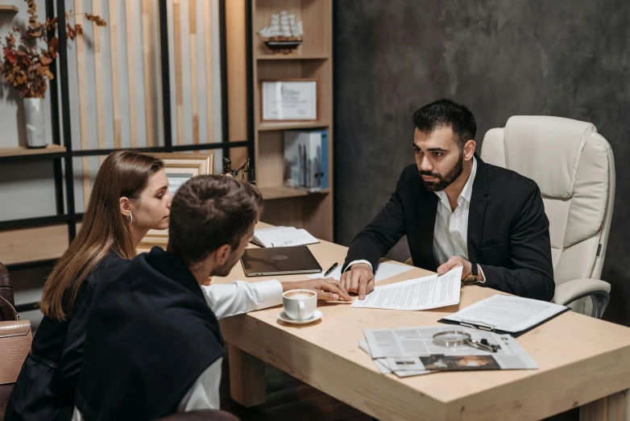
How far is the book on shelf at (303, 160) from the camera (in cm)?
437.9
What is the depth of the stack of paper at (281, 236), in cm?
274.2
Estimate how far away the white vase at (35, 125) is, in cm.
351.4
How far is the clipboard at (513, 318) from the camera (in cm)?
173.9
